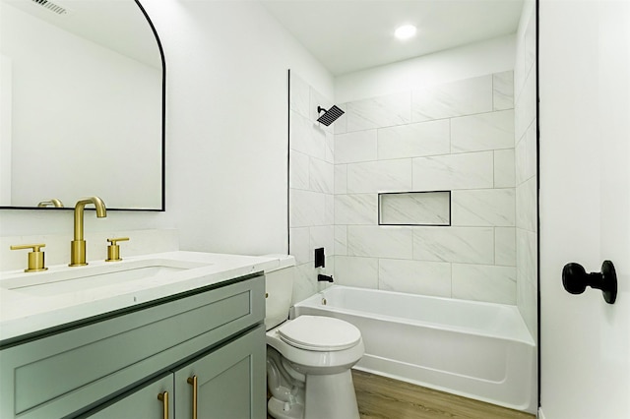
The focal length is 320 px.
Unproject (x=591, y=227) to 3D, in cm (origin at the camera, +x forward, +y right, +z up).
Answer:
(91, 78, -5)

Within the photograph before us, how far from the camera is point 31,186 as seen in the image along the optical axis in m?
1.05

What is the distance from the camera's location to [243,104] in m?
2.03

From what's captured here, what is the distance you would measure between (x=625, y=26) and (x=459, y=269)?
2.31 metres

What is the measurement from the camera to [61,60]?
1.14m

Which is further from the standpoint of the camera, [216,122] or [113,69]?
[216,122]

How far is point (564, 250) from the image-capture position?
1254mm

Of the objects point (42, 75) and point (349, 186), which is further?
point (349, 186)

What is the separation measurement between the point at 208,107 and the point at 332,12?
1.20 m

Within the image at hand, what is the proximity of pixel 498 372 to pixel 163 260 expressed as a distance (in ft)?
6.51

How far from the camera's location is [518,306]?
244 centimetres

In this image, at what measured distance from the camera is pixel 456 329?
2064 mm

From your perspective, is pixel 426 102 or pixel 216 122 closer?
pixel 216 122

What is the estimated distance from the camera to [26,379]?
1.92ft

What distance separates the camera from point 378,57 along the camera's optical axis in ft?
9.41

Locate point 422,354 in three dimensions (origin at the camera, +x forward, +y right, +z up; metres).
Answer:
(2.12, 0.71, -0.96)

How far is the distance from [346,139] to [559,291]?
222 cm

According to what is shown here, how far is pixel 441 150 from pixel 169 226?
2.24m

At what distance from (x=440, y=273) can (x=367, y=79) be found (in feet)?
6.31

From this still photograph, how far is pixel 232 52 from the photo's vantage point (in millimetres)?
1935

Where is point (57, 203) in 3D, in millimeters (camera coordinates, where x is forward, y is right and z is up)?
(1112, -892, 22)

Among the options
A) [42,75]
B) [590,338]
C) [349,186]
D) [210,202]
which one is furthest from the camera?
[349,186]

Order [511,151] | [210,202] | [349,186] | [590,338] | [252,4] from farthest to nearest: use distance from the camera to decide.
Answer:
[349,186], [511,151], [252,4], [210,202], [590,338]
